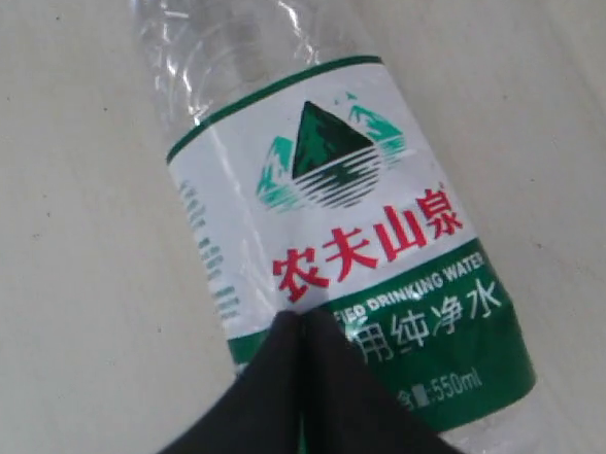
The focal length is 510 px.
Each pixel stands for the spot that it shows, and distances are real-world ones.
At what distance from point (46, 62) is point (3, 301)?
0.093m

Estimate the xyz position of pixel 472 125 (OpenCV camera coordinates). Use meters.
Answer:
(0.052, -0.031, 0.155)

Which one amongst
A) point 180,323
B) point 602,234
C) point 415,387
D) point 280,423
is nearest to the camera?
point 280,423

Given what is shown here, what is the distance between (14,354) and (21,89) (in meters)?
0.102

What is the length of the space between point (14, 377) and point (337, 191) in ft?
0.511

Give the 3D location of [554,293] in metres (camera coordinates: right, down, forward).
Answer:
(0.073, 0.019, 0.148)

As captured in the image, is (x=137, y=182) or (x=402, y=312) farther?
(x=137, y=182)

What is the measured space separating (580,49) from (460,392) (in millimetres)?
107

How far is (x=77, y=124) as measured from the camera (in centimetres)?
19.2

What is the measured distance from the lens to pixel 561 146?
149 mm

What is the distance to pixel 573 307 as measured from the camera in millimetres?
147

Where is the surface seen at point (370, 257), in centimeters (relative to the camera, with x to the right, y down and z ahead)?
(1.5, 0.7, 11.4)

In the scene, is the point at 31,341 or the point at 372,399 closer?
the point at 372,399

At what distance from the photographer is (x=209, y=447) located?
6.6 cm

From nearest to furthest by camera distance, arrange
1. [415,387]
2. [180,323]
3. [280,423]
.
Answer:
1. [280,423]
2. [415,387]
3. [180,323]

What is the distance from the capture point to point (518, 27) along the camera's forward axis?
0.499ft

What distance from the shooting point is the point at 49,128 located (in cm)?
19.5

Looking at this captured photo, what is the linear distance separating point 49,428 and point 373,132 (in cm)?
16.4

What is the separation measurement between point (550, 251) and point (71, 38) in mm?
184

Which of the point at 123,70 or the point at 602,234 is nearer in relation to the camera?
the point at 602,234

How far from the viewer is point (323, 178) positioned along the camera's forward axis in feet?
0.391

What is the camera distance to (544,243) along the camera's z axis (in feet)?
0.490

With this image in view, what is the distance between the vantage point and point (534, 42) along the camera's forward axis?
0.495 feet
